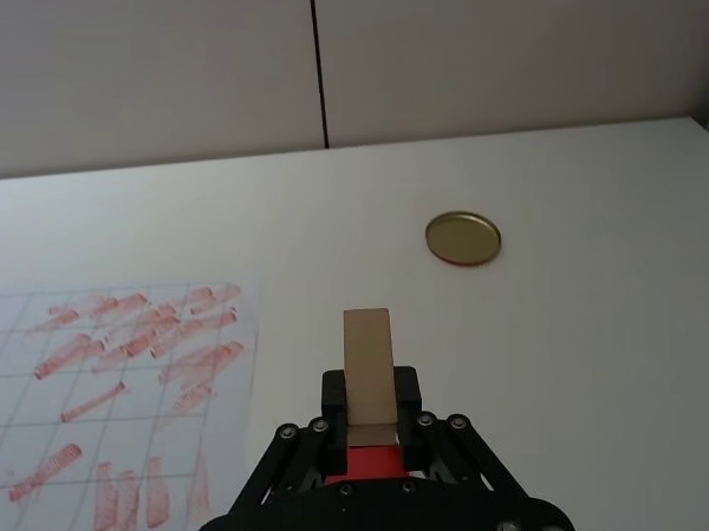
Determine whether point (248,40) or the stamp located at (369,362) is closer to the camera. The stamp located at (369,362) is the nearer one.
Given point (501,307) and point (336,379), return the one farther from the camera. Point (501,307) is further away.
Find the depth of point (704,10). It's roughly 467 millimetres from the lens.
